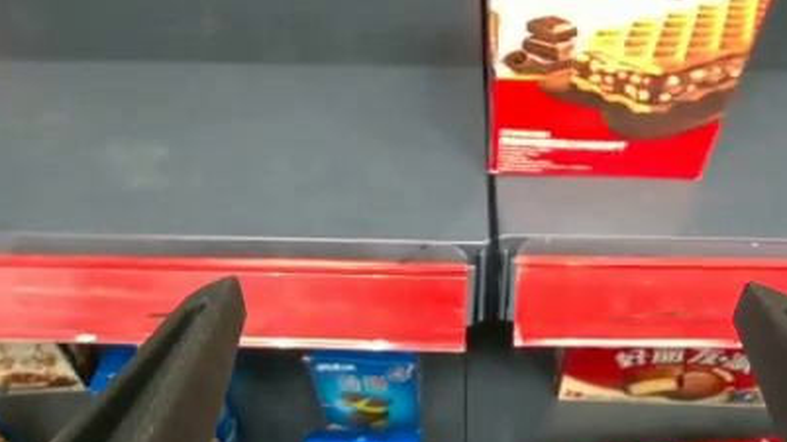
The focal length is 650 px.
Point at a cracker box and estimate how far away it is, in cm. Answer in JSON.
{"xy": [623, 42], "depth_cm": 23.2}
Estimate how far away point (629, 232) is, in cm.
25.9
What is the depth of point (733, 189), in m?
0.274
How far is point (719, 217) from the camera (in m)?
0.264
